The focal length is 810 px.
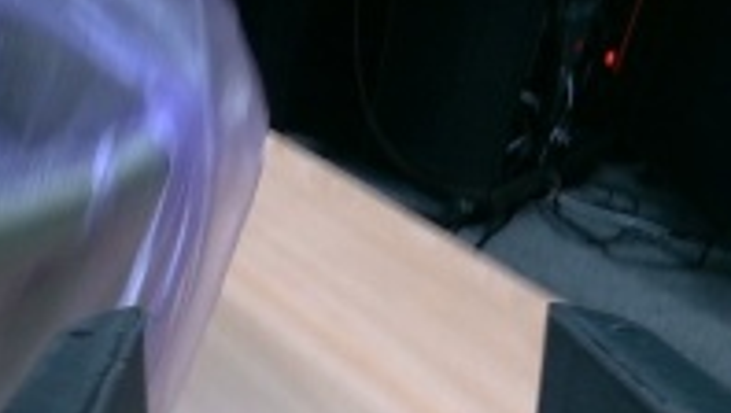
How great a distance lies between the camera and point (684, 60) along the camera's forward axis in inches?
74.17

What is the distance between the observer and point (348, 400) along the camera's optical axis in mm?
406

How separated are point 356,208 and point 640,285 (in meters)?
1.342

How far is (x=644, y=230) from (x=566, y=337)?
1.952 m

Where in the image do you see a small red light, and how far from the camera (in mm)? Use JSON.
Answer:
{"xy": [611, 57], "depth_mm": 2057}

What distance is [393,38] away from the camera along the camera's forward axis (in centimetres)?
169.8

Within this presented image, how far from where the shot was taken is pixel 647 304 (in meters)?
1.721

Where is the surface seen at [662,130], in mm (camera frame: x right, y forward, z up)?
(673, 1965, 166)

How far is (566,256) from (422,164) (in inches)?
14.92

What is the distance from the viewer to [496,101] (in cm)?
170.9

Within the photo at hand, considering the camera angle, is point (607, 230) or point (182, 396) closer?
point (182, 396)

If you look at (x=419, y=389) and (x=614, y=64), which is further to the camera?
(x=614, y=64)

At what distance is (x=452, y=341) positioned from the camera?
0.463m

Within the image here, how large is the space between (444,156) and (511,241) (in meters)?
0.249

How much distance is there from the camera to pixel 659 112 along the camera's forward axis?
1.973 meters

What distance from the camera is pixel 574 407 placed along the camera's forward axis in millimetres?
96

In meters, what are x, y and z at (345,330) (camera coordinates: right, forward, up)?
(-0.012, 0.455, -0.071)

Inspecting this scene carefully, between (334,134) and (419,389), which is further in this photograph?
(334,134)
